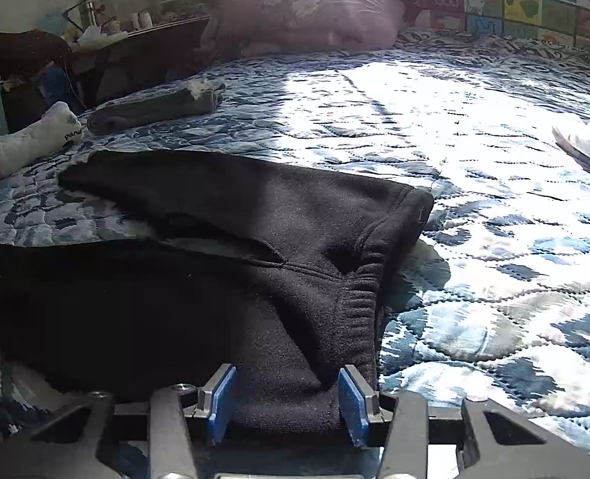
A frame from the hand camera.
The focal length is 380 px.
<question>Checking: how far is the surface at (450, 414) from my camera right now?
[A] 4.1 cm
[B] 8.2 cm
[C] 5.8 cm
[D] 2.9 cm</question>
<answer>[B] 8.2 cm</answer>
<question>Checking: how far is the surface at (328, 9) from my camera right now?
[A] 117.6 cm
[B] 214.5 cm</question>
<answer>[A] 117.6 cm</answer>
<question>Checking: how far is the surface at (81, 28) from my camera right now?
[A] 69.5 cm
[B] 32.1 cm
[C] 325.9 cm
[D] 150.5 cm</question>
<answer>[D] 150.5 cm</answer>
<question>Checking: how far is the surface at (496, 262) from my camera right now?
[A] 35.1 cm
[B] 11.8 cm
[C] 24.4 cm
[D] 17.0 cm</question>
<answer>[C] 24.4 cm</answer>
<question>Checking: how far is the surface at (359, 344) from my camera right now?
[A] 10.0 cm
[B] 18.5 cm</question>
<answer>[B] 18.5 cm</answer>
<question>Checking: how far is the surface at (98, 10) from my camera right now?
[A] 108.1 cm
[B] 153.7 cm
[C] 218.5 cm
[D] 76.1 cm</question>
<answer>[B] 153.7 cm</answer>
